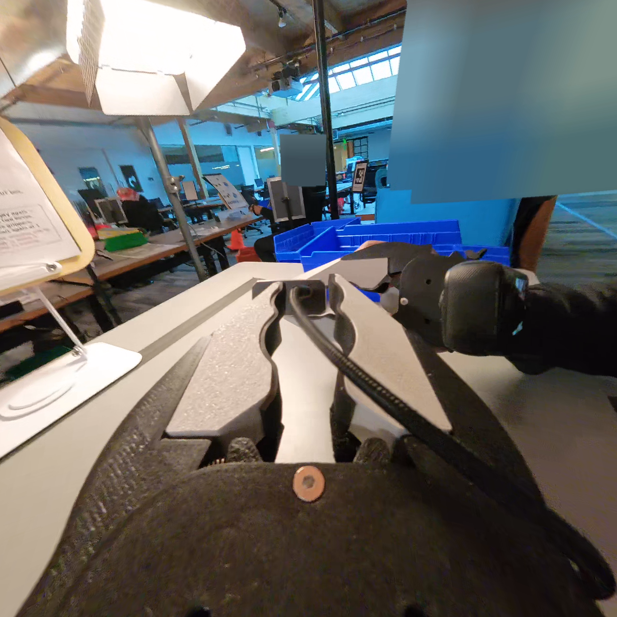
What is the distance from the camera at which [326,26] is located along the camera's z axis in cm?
455.0

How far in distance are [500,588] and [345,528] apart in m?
0.024

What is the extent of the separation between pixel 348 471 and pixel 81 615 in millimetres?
44

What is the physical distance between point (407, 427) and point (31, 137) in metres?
7.436

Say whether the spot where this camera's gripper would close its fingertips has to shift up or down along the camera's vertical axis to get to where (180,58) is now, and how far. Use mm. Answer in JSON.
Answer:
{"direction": "up", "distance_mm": 488}

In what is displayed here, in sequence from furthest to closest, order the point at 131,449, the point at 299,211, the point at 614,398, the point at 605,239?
1. the point at 605,239
2. the point at 299,211
3. the point at 614,398
4. the point at 131,449

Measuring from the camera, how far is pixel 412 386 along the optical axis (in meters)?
0.075

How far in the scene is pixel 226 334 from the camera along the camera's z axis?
94 mm

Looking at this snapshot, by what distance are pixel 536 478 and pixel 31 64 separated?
197.93 inches

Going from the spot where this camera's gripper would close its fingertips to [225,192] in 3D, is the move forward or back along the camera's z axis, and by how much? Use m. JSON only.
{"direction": "forward", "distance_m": 2.677}

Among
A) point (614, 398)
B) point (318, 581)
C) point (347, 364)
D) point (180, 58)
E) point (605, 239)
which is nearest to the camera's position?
point (318, 581)

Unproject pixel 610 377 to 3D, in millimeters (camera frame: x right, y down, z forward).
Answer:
(307, 70, 263)

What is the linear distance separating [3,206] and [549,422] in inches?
27.59

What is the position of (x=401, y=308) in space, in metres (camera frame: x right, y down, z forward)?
(0.074, 0.000, 0.206)

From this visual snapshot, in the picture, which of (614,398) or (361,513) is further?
(614,398)

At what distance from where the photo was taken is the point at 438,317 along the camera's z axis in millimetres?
194

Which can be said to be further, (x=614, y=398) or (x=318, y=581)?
(x=614, y=398)

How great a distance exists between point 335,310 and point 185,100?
76.4 cm

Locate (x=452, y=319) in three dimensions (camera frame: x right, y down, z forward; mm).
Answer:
(68, 5, 122)

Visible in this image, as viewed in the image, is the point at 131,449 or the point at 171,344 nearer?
the point at 131,449

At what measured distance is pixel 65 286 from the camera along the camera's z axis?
4.825 ft

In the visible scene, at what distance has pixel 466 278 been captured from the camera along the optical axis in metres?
0.118

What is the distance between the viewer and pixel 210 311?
55.5 cm

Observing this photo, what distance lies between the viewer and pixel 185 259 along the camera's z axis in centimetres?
199.8

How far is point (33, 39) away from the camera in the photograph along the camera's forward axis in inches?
107.06

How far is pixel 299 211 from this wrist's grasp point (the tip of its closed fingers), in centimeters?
194.8

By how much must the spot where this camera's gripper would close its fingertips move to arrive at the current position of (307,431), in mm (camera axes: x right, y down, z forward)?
(-2, 143, 116)
